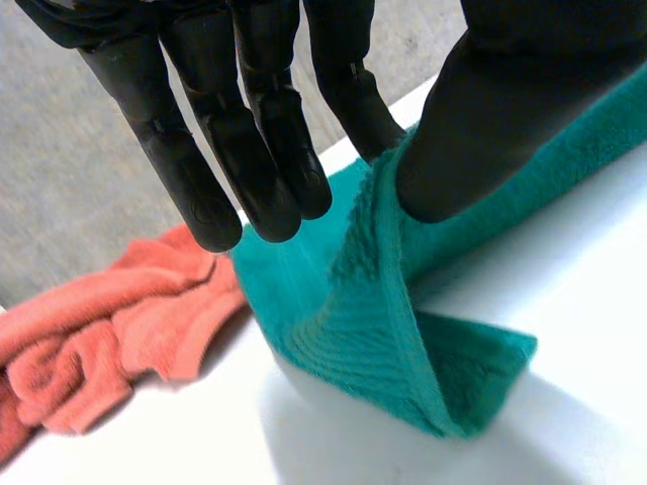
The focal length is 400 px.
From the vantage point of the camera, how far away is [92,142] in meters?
0.57

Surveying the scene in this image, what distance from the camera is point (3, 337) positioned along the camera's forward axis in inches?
11.08

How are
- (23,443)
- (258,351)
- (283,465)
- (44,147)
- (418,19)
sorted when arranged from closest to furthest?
1. (283,465)
2. (258,351)
3. (23,443)
4. (44,147)
5. (418,19)

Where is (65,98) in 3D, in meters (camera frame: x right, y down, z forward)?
(-0.361, -0.205, 0.547)

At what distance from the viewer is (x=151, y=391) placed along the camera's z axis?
26.5 cm

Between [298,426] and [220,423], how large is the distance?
5.2cm

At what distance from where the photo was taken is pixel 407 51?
0.71 meters

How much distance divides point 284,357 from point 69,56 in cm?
56.1

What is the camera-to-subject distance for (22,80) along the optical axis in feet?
1.73

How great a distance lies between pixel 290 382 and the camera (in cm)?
20.2

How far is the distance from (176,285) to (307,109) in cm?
44.6

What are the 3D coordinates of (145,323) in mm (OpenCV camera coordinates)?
(-118, 51, 260)

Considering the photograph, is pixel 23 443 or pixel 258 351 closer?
pixel 258 351

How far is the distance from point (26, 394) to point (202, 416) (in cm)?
14.8

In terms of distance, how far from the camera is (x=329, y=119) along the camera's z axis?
686mm

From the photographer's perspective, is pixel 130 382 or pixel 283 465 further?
pixel 130 382

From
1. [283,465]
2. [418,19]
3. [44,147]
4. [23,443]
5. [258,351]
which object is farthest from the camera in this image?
[418,19]

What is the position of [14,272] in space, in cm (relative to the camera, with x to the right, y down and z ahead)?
(-44.8, 3.8, 56.8)

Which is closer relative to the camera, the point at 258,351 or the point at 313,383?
the point at 313,383

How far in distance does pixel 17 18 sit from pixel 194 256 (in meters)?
0.43

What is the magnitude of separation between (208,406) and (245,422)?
0.04 meters

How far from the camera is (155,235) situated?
62.6cm

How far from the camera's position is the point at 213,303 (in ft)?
0.83
